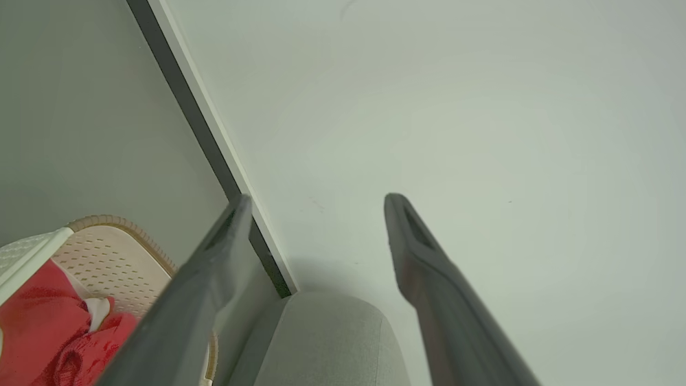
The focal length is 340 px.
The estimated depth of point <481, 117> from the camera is 0.593 meters.
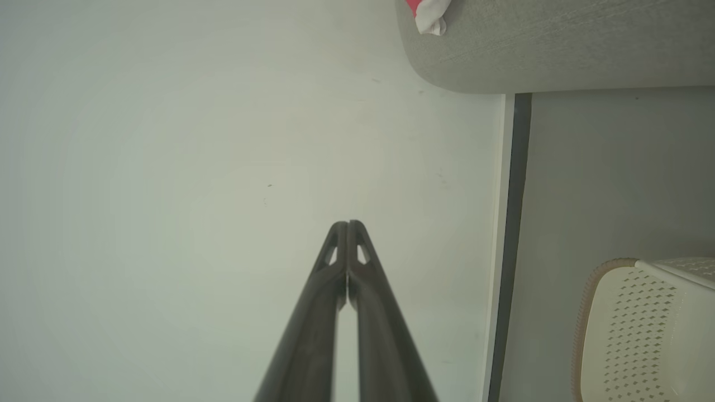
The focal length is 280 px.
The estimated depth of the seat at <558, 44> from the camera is 0.185 meters.
